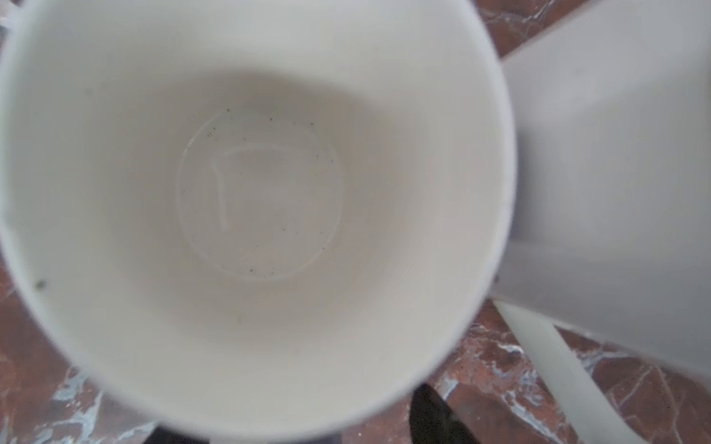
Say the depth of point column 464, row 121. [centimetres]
6.9 centimetres.
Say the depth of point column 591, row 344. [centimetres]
19.3 centimetres.
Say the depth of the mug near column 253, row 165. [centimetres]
12.3 centimetres.
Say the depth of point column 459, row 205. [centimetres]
7.2 centimetres.
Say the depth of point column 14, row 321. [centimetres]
10.2 centimetres.
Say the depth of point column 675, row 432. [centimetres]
21.4 centimetres.
